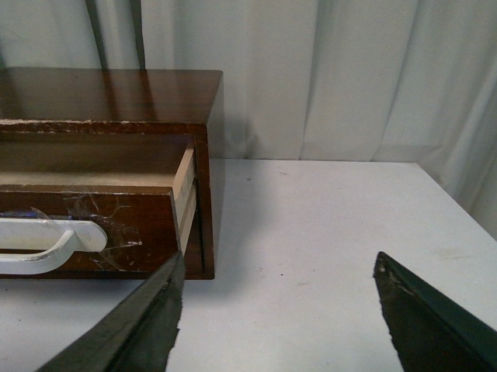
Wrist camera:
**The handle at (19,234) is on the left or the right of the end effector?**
Pretty sure it's left.

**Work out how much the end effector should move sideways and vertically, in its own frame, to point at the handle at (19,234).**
It's 178 mm left and 72 mm down.

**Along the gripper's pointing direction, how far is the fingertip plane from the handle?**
Around 103 mm forward.

